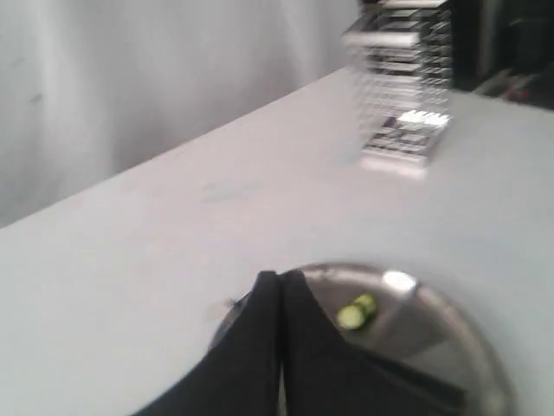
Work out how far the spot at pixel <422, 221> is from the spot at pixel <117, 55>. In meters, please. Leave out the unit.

0.578

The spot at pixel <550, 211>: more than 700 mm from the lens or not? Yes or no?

no

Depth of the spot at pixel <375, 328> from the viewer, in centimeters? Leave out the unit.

40.8

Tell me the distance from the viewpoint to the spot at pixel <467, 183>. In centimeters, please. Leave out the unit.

57.1

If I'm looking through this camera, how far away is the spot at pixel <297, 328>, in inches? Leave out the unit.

3.4

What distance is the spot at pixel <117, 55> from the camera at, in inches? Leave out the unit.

29.5

